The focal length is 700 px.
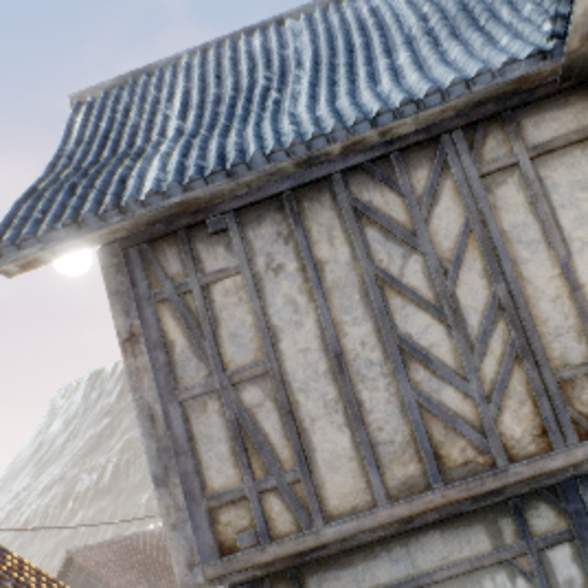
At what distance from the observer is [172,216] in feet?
20.1

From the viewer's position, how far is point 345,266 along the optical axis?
19.2 feet

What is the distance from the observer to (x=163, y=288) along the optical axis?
6175mm

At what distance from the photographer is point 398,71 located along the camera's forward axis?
659 centimetres

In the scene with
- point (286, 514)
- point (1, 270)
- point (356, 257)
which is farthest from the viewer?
point (1, 270)

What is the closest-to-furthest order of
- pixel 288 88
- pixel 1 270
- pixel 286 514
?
pixel 286 514, pixel 1 270, pixel 288 88

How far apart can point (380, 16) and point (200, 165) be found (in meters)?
3.26

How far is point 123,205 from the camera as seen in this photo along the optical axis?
5.93 metres

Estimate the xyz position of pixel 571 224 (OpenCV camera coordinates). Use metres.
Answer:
(2.24, -0.55, 5.44)

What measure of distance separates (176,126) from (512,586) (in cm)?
532

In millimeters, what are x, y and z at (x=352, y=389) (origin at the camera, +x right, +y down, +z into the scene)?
(486, 773, 5539)

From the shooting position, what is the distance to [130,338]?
6.21 m

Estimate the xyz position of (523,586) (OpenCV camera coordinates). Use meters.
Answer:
(1.89, 2.40, 5.41)

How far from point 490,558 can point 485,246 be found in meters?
2.56

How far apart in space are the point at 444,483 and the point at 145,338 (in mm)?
2752

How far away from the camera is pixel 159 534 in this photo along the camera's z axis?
3452cm

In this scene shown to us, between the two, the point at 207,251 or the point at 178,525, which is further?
the point at 207,251

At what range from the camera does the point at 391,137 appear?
581 centimetres

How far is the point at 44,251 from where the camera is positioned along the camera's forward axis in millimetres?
6120

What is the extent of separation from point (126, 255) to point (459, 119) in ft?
10.1

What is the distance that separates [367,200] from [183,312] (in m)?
1.81

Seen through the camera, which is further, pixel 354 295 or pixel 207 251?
pixel 207 251

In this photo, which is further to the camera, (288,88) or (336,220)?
(288,88)
